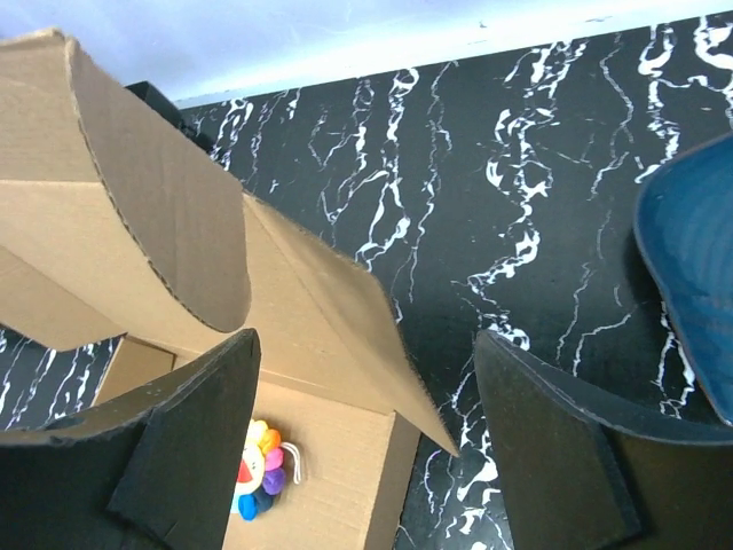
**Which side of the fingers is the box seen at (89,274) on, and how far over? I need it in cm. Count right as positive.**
-17.7

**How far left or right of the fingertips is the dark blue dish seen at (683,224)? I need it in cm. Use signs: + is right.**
+20.6

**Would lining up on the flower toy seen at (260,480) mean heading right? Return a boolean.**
False

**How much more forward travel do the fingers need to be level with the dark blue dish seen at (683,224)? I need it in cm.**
13.3

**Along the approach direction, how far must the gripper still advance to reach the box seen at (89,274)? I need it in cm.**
10.4

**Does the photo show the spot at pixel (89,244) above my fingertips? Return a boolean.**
True

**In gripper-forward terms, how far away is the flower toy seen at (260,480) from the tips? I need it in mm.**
19

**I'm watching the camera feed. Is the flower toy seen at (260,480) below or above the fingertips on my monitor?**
Below

